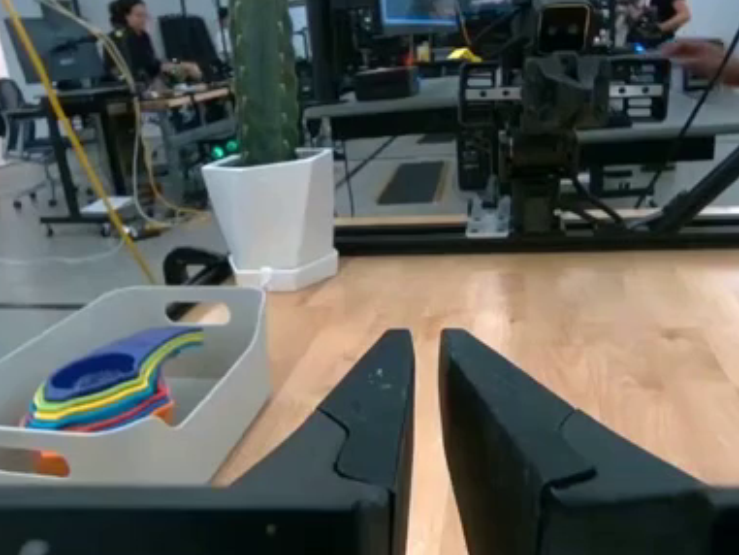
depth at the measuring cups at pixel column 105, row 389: 35.9 centimetres.
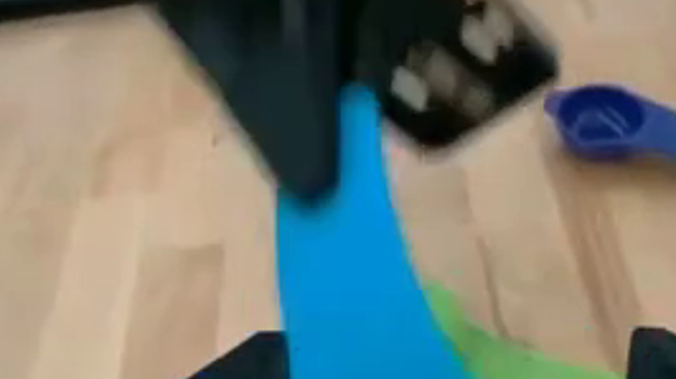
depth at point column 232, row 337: 41.4 centimetres.
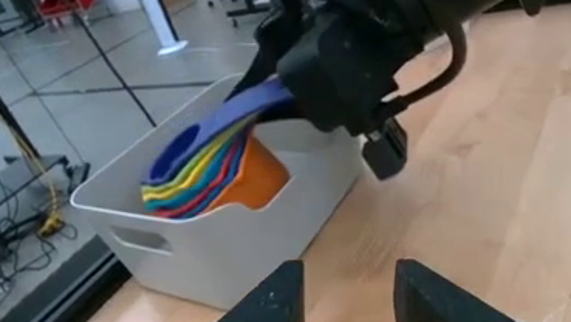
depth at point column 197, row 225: 26.9 centimetres.
